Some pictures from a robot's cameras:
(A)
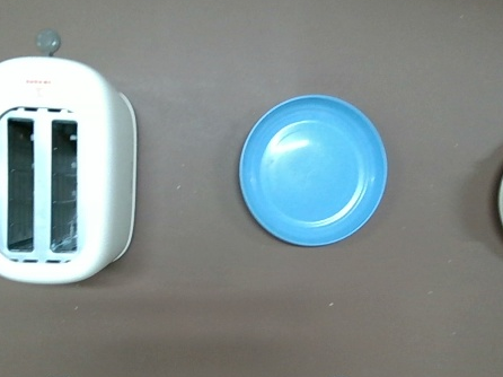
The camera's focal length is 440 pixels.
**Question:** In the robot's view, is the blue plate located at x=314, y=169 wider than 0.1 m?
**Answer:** yes

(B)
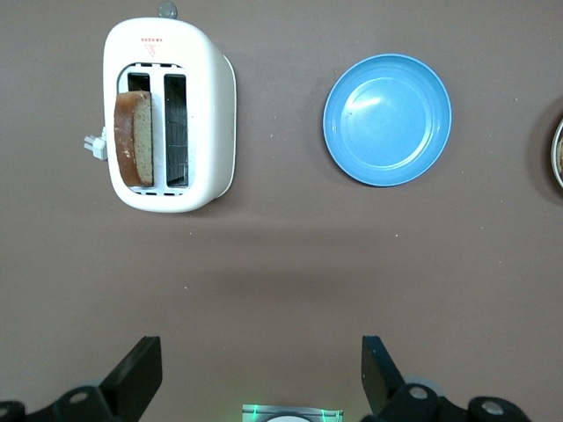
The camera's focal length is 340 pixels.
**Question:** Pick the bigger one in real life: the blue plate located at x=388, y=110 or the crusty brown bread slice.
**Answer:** the blue plate

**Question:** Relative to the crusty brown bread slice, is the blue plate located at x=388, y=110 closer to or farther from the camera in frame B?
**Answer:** farther

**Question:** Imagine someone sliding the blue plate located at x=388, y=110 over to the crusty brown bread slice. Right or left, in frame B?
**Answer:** left

